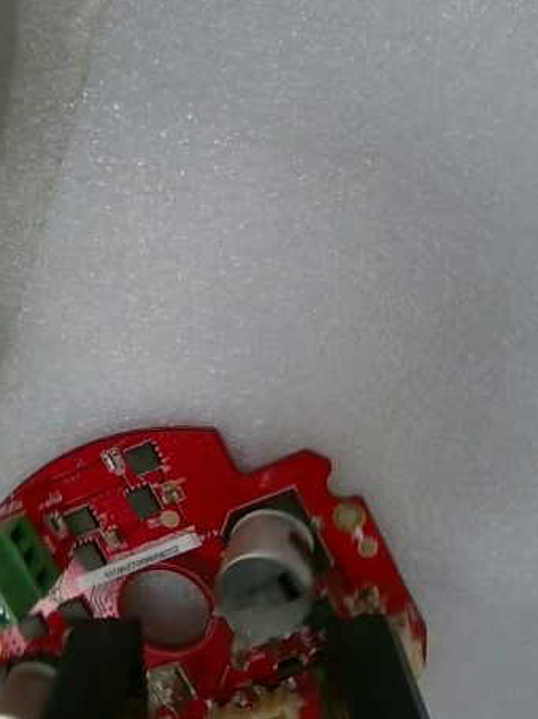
**Which would the camera see as farther away: the metal tray at (349, 169) or the round red circuit board at (173, 564)?**
Probably the round red circuit board.

**Measure how much further back the spot at pixel (107, 400) is relative to the spot at pixel (267, 65).**
It's 0.022 m farther away.

**Please tell me the depth of the spot at pixel (72, 46) as seen from the camera.**
0.092 m, roughly.

**Depth ordering question: the spot at pixel (308, 384) in front of the spot at pixel (513, 718) relative to the camera?**
yep

**Looking at this photo, what's the depth of the spot at pixel (459, 169)?**
It's roughly 0.099 m from the lens.

**What's the depth of the spot at pixel (10, 611) in this frame?**
0.110 m from the camera.

